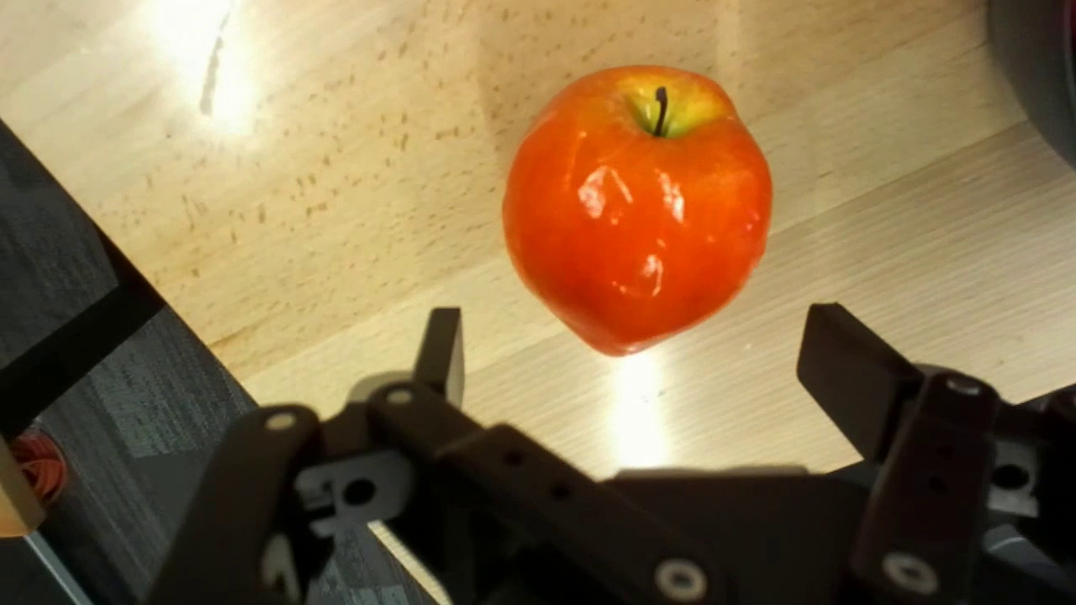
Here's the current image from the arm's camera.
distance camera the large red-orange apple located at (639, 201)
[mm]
I'd estimate 161 millimeters.
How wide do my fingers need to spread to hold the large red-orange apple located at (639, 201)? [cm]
Just about 8 centimeters.
